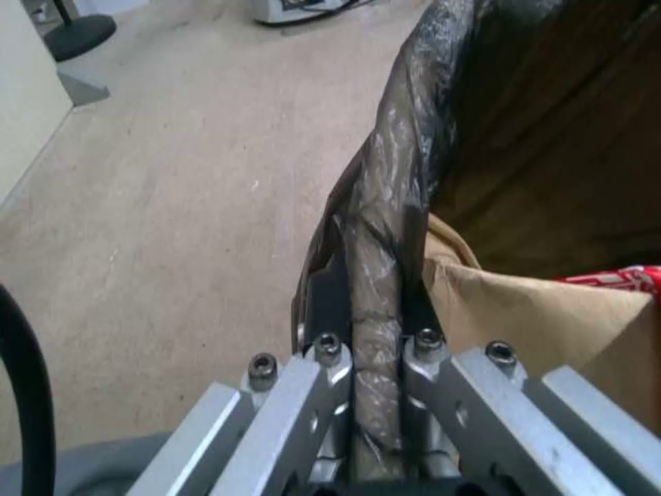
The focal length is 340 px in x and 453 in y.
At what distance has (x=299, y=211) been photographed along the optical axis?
2.656 feet

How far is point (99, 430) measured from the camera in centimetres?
57.7

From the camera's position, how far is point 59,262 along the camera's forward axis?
825mm

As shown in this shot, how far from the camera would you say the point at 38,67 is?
1108 millimetres

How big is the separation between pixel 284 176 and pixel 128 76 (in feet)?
3.187

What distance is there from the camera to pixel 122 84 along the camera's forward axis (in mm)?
1366

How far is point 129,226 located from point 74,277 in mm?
149

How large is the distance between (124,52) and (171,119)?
69.3cm

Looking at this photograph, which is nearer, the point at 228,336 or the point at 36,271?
the point at 228,336

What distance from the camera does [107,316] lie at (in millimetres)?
713

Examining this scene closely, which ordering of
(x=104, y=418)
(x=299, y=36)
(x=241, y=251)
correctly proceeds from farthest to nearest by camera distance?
(x=299, y=36)
(x=241, y=251)
(x=104, y=418)

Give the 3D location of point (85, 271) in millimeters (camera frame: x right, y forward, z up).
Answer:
(-586, 798, -40)

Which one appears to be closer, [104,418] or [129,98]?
[104,418]

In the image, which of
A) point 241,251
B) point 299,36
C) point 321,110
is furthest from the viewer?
point 299,36

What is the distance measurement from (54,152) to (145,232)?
606mm

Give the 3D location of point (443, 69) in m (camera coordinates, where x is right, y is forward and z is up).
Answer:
(0.048, 0.143, 0.058)

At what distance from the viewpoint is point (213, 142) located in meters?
1.028

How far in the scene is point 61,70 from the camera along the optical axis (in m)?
1.226

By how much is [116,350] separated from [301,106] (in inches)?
28.44

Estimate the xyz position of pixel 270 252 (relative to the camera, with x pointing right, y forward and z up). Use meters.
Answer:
(-0.132, 0.752, -0.005)

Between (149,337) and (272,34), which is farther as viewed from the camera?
(272,34)

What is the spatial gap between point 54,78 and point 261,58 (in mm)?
720

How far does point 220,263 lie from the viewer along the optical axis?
0.753 meters
